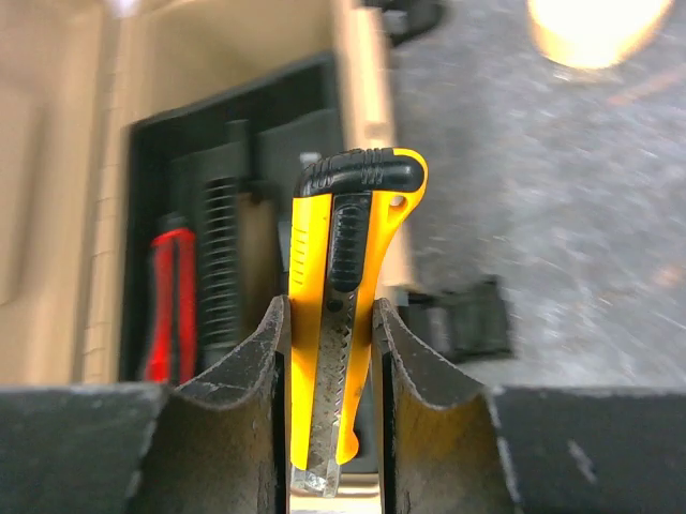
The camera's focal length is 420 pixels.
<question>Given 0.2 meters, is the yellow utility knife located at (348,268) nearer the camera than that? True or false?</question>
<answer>true</answer>
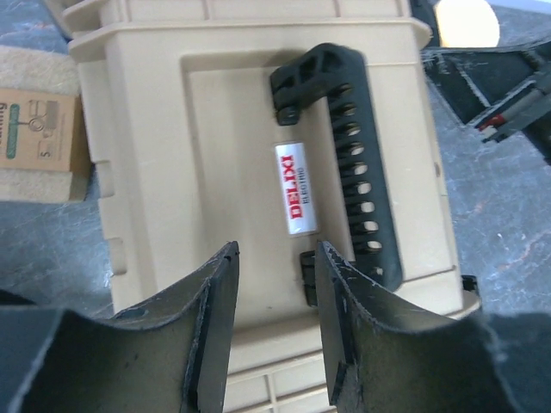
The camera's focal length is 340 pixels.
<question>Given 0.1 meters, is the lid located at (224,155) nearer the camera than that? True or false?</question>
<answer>false</answer>
